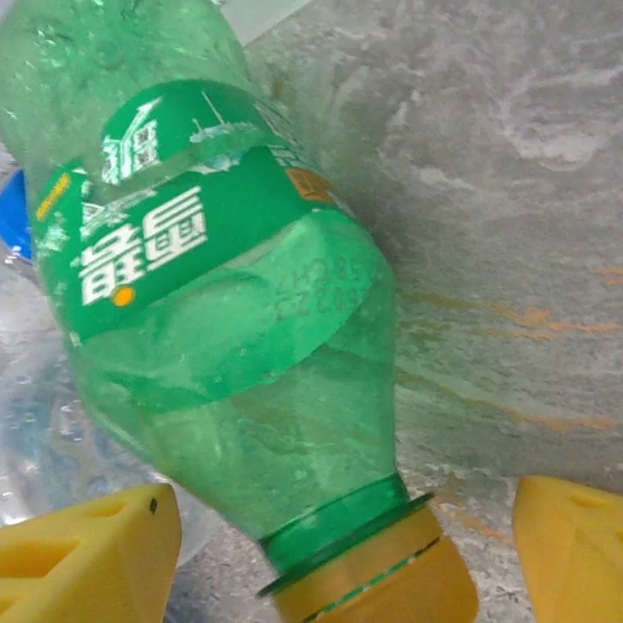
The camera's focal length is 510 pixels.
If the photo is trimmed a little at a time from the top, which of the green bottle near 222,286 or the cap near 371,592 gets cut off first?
the green bottle
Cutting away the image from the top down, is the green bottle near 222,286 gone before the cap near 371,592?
yes
